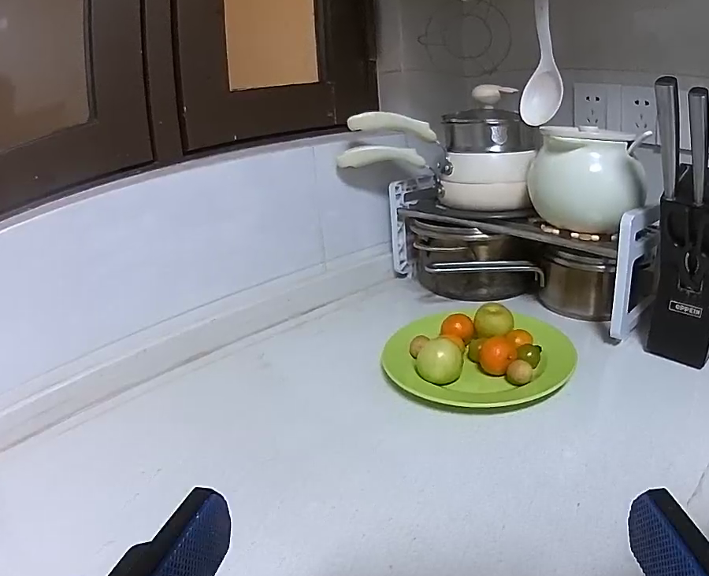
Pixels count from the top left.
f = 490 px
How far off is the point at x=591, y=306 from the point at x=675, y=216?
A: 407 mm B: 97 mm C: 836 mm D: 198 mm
D
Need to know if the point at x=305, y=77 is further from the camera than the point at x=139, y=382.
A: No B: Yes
B
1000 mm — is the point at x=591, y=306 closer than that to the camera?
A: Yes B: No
A
